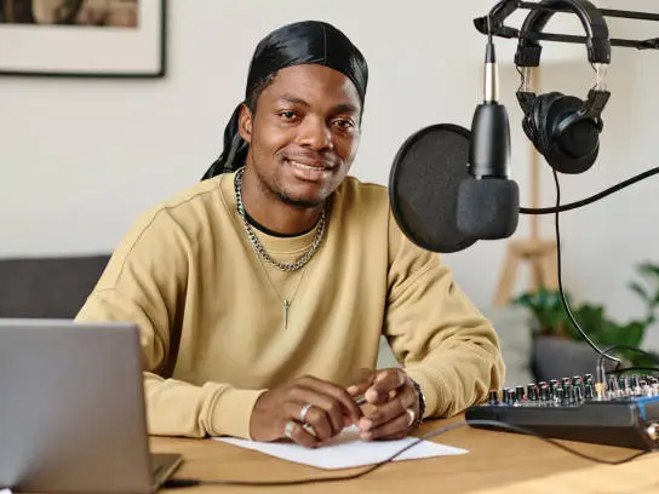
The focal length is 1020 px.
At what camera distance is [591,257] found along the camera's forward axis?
3.73 m

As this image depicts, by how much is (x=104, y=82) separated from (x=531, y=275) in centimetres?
159

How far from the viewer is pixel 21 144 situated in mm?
2857

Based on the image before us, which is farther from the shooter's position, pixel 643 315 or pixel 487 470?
pixel 643 315

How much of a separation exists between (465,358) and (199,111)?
5.18 ft

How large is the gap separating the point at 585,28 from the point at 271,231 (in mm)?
823

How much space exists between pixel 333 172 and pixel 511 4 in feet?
2.22

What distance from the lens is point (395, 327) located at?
187cm

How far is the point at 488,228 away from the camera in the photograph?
109 centimetres

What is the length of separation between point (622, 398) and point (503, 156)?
1.27 feet

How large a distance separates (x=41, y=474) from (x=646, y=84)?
313 cm

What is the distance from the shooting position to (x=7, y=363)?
39.5 inches

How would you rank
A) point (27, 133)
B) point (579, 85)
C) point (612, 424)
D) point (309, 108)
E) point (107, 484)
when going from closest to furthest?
point (107, 484) → point (612, 424) → point (309, 108) → point (27, 133) → point (579, 85)

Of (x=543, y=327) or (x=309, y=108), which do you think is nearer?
(x=309, y=108)

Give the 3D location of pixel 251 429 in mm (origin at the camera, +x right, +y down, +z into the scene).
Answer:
(-104, 243, 1357)

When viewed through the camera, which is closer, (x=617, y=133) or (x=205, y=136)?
(x=205, y=136)

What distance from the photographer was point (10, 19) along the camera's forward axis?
9.37ft

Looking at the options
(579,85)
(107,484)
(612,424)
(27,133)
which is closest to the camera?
(107,484)

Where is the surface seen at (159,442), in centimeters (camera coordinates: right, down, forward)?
(-23, 26, 137)

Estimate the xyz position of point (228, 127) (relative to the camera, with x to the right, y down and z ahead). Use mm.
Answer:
(-207, -245, 2090)

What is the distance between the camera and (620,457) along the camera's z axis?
1.27 meters

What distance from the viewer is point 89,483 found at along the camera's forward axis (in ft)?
3.46

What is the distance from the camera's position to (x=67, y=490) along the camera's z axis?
106 centimetres
